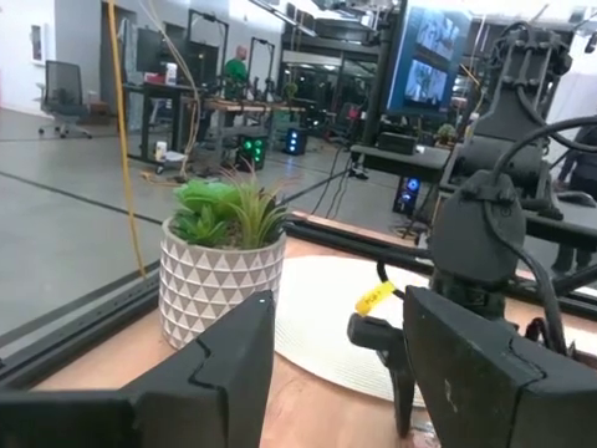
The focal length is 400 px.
For the potted plant at (224, 240), what's the left/right correction for the gripper?
[A] 8.6 cm to the right [B] 8.6 cm to the left
Answer: B
Quick one: depth of the potted plant at (224, 240)?
[A] 18.2 cm [B] 40.9 cm [C] 12.2 cm [D] 27.3 cm
Answer: B
